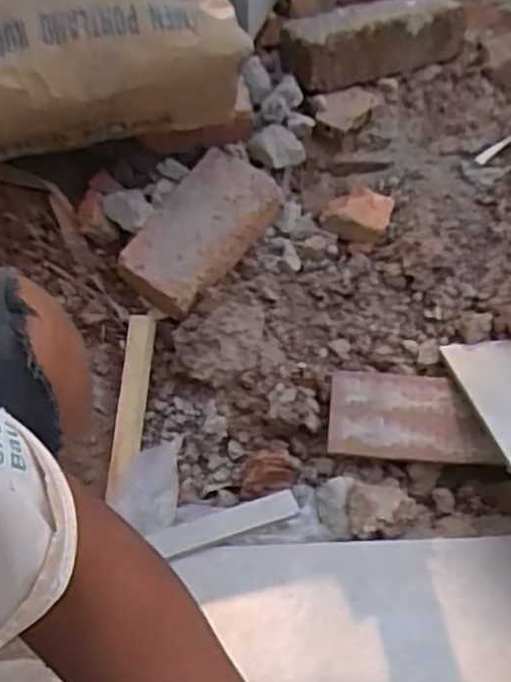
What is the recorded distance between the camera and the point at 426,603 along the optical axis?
68.5 centimetres

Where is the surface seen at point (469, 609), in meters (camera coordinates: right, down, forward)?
(0.199, 0.249, 0.695)

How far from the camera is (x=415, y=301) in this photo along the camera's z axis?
93.5 cm

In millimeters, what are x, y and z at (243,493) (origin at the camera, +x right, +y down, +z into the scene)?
(-14, 165, 808)

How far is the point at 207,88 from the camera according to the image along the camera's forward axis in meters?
0.845

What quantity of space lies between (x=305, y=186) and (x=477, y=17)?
476 millimetres

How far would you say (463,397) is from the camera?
85.4 cm

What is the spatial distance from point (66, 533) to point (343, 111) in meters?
0.789

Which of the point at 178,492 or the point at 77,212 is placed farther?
the point at 77,212

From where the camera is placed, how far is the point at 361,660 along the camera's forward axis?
65.4cm

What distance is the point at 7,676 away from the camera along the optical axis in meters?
0.632

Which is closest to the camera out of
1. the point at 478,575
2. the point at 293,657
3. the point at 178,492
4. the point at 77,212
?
the point at 293,657

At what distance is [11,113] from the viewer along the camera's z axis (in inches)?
30.43

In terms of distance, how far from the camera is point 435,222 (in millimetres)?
965

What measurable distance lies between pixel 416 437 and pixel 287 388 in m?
0.153

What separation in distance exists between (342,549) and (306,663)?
0.411ft

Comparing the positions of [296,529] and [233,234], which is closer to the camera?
[296,529]

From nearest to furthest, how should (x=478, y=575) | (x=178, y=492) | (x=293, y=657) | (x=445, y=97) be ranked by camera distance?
(x=293, y=657) → (x=478, y=575) → (x=178, y=492) → (x=445, y=97)

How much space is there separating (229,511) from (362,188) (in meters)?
0.427

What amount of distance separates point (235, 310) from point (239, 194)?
0.146m

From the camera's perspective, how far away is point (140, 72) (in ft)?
2.644

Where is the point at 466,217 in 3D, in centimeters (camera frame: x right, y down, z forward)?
(25.3, -14.3, 97.2)

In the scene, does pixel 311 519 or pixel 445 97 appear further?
pixel 445 97
